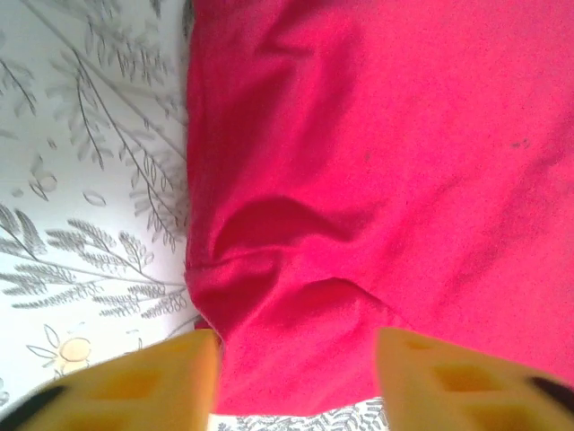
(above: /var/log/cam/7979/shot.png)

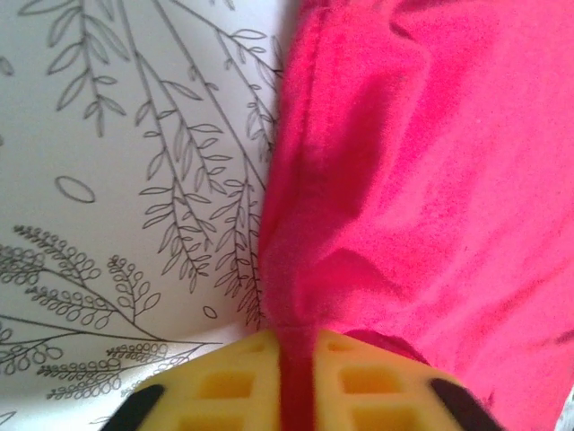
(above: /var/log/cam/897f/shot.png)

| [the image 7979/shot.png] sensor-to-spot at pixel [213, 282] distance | 130mm |
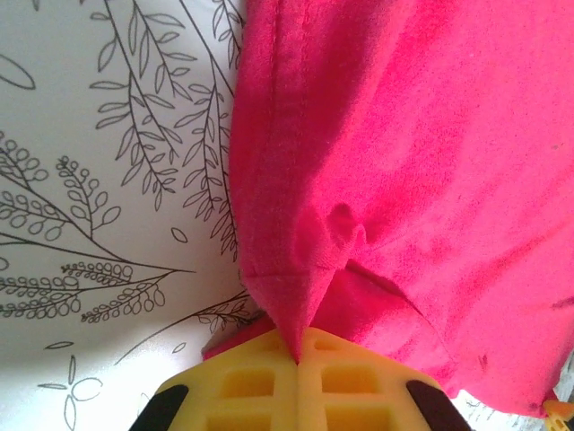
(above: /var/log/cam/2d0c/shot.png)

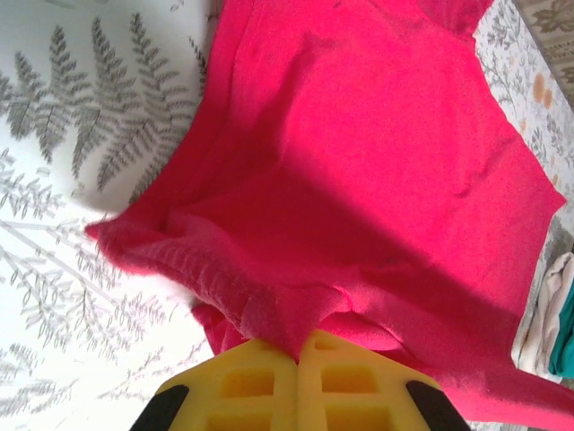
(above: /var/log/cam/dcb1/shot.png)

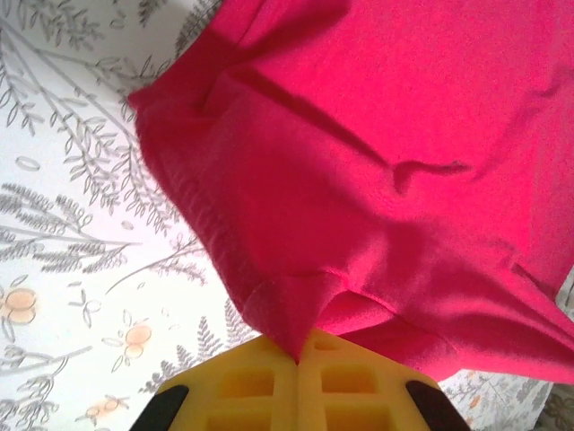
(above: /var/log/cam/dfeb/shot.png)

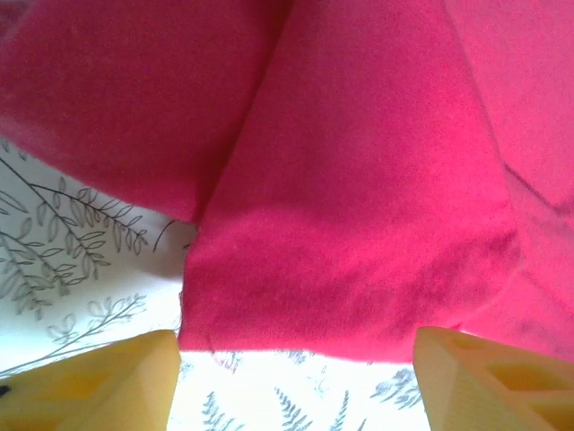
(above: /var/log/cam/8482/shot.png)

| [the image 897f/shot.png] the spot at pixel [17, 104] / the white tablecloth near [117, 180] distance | 22mm |
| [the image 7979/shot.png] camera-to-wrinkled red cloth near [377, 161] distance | 193mm |
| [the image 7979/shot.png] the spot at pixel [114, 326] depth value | 146mm |
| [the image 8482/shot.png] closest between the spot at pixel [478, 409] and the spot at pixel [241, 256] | the spot at pixel [478, 409] |
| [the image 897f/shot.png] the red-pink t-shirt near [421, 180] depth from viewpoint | 137mm |
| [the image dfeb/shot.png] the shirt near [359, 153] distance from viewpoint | 236mm |
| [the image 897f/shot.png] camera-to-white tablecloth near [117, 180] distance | 76mm |
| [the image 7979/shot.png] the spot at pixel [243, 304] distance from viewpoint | 129mm |
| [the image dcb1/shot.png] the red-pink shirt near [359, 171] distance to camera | 288mm |
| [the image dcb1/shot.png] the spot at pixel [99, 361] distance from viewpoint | 188mm |
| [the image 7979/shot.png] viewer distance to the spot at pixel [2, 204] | 122mm |
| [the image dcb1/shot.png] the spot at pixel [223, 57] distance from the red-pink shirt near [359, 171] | 140mm |
